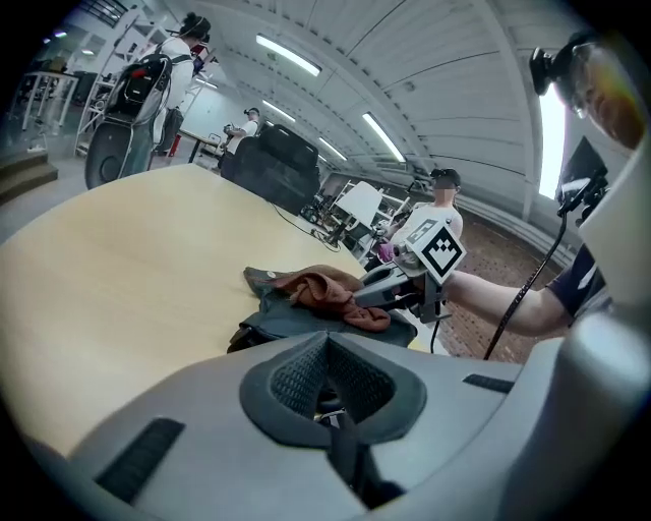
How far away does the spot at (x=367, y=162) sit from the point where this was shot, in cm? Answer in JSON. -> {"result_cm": 394.8}
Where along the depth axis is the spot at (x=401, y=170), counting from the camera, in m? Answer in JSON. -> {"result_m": 3.102}
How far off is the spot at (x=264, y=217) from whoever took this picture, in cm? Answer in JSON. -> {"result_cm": 53.8}
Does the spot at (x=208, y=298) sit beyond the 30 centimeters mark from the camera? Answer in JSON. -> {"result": false}
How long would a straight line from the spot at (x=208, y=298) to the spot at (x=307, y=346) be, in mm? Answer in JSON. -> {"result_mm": 159}
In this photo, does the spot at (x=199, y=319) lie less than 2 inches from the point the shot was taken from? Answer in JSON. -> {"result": false}
